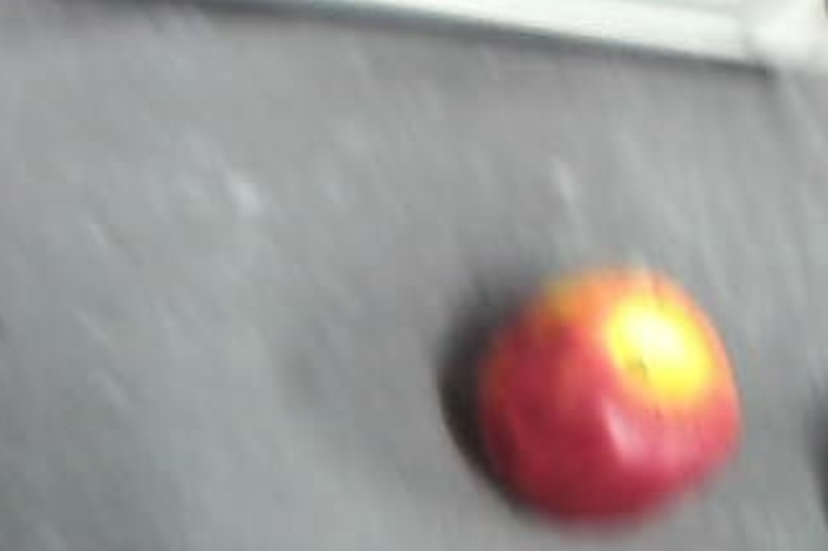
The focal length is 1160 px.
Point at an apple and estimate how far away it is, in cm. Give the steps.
Location: (610, 392)
Opposite edges: (479, 435), (728, 360)
Apparent size = sqrt((728 - 479)^2 + (435 - 360)^2) = 260 px
True size ≈ 7.8 cm
Depth = focal length * true size / apparent size = 1160 * 7.8 / 260 = 34.8 cm
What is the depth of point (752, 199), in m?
0.50
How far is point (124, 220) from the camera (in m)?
0.34
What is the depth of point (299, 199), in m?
0.38
